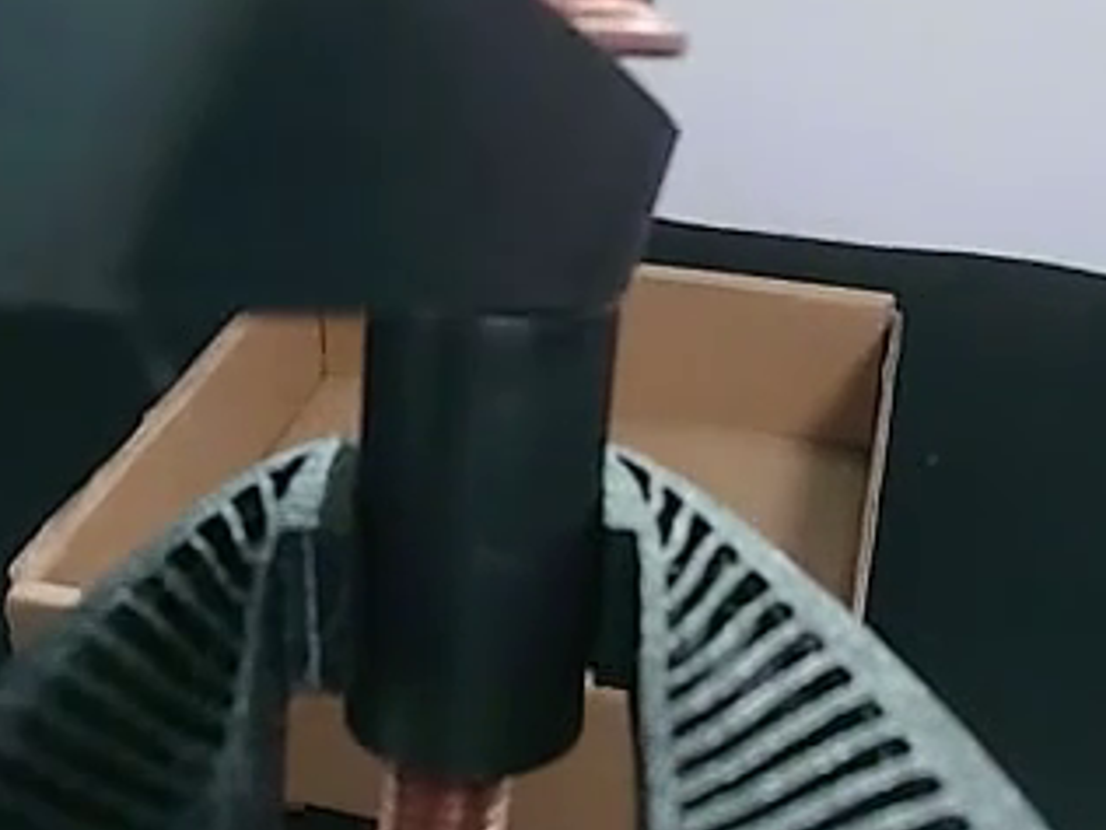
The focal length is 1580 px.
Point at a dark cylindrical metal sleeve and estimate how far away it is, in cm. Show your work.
Location: (484, 407)
Endpoints: (357, 533), (598, 549)
Apparent size = √((598 - 357)² + (549 - 533)²) = 242 px
Real size ≈ 1.8 cm
Distance from the camera = focal length × real size / apparent size = 1580 × 1.8 / 242 = 11.8 cm
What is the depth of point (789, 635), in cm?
10.4
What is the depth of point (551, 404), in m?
0.115
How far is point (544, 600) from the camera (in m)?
0.119
